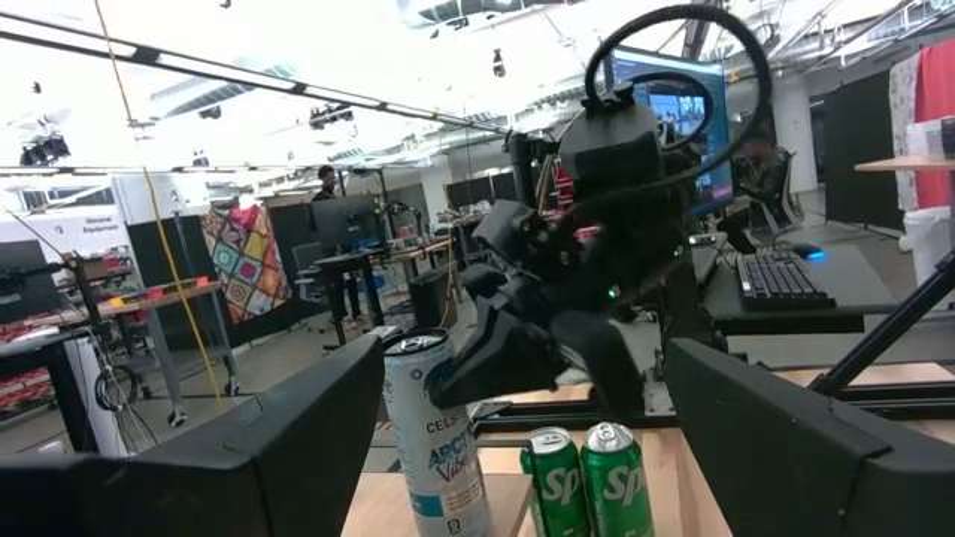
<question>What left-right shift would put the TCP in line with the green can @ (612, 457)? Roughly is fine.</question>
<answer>12 cm to the right</answer>
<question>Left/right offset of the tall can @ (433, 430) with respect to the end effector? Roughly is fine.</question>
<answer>4 cm to the left</answer>
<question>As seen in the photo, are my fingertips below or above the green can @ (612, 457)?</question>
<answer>above</answer>
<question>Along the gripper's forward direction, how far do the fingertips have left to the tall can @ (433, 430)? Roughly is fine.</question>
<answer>18 cm</answer>
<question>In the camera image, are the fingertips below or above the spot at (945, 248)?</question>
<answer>below</answer>
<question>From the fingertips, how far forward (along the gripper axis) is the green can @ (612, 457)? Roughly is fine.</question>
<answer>30 cm</answer>
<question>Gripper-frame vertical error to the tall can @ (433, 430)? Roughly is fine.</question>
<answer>16 cm down</answer>
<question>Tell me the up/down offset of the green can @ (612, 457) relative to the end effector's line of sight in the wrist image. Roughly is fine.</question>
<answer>28 cm down</answer>
